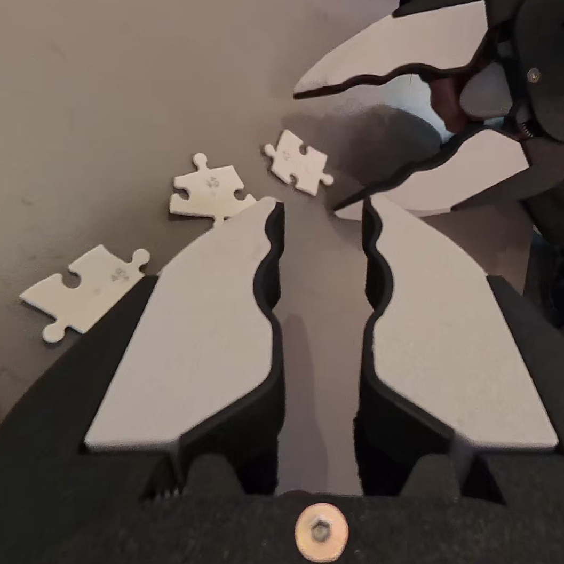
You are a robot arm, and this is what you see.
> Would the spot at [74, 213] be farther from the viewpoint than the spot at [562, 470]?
yes
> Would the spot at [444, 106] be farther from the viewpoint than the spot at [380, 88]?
no
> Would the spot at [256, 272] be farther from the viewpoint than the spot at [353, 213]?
no
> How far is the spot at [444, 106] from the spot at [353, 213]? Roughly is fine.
9 cm
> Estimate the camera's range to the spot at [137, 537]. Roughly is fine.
5 cm
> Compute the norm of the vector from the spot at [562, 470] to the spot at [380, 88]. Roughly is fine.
26 cm
